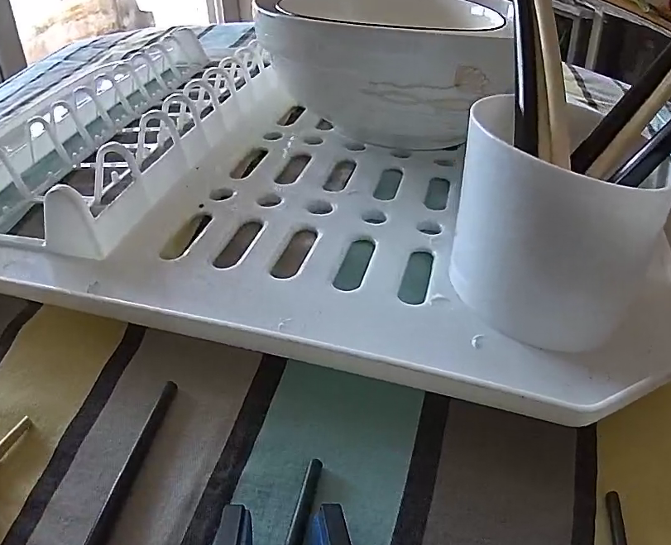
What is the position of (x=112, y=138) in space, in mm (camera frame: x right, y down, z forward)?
(-130, -88, 284)

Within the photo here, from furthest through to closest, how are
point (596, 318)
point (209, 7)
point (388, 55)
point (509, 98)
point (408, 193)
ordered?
point (209, 7), point (408, 193), point (388, 55), point (509, 98), point (596, 318)

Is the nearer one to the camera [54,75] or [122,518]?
[122,518]

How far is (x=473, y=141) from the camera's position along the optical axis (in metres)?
0.143

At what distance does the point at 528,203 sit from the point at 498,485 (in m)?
0.078

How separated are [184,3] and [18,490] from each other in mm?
1568

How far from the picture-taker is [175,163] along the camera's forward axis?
0.760 ft

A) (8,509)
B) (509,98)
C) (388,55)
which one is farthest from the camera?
(388,55)

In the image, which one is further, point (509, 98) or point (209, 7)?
point (209, 7)

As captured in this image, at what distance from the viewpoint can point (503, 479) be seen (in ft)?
0.430

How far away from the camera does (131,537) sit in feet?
0.370

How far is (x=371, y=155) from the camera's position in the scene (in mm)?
257

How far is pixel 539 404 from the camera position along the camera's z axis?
12.9 cm

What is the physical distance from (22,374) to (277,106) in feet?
0.720

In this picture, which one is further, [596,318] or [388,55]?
[388,55]

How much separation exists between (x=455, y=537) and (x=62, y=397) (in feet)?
0.425

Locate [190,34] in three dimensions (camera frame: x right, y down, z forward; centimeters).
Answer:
(-10.7, -19.9, 37.0)

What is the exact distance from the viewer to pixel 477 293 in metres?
0.160

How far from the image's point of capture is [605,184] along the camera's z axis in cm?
11.6

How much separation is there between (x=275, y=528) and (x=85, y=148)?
24.3 cm

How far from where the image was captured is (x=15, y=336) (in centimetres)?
16.6

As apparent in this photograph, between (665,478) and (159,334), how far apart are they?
17.9 cm

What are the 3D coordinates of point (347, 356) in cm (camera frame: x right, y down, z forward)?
(0.3, 2.4, 14.2)
